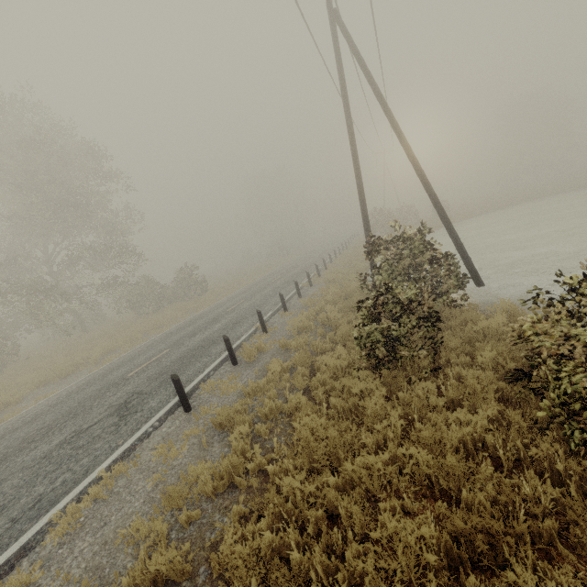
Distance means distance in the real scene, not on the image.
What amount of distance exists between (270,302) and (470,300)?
1013cm

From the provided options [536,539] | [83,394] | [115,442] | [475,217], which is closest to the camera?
[536,539]

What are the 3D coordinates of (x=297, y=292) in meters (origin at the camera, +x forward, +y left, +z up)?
(16.70, -0.23, 0.08)

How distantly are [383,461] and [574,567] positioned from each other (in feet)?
6.35

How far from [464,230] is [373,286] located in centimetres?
2160

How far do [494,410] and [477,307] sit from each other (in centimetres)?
585

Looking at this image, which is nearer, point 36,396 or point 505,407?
point 505,407

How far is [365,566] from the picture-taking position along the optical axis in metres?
3.00

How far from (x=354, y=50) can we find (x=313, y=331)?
32.9 ft

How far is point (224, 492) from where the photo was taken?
471 centimetres

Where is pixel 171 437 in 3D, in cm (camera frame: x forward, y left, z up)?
(668, 279, -326)

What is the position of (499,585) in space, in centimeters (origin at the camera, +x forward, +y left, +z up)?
(268, -188, -267)

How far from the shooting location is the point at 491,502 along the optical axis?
347 cm

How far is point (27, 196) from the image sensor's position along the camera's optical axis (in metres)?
18.1

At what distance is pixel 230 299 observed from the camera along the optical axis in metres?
21.7

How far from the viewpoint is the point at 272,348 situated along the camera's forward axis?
33.6 ft

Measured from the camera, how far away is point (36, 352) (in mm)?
22156

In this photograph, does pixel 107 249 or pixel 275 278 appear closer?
pixel 107 249

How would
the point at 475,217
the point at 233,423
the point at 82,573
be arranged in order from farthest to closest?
1. the point at 475,217
2. the point at 233,423
3. the point at 82,573

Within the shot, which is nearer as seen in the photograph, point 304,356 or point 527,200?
point 304,356

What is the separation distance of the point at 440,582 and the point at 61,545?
5451 mm

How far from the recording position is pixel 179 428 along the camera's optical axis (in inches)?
272

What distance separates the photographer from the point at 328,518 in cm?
401
